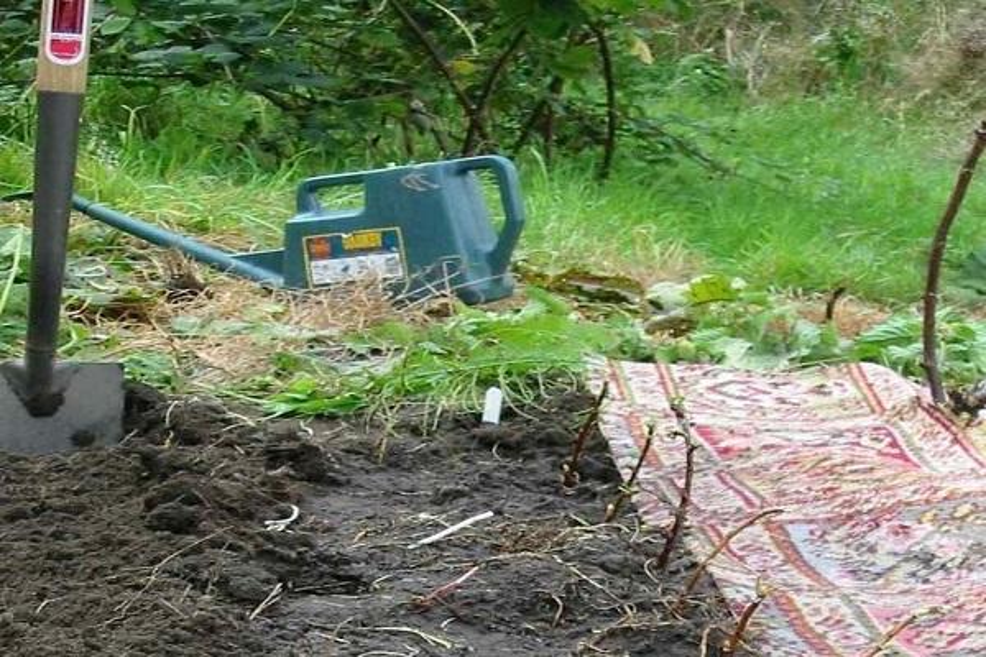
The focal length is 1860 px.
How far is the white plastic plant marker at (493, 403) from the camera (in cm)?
347.9
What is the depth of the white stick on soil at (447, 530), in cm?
277.9
